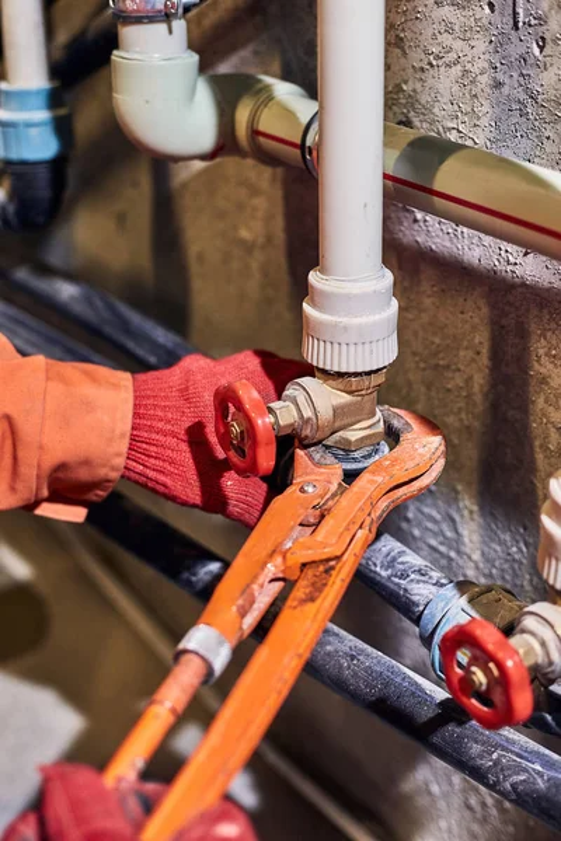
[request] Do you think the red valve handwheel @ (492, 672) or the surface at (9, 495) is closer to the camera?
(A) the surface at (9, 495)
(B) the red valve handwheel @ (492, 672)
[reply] B
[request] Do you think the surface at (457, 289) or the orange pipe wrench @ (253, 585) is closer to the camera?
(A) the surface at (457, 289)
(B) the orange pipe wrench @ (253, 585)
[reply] B
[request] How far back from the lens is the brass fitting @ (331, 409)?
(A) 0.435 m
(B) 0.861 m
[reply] B
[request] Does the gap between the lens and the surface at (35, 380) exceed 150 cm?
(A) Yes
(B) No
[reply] B
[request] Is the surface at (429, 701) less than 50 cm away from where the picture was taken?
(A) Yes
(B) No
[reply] B
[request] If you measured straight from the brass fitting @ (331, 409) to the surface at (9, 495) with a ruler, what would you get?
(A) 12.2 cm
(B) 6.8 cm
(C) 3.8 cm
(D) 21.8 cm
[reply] D
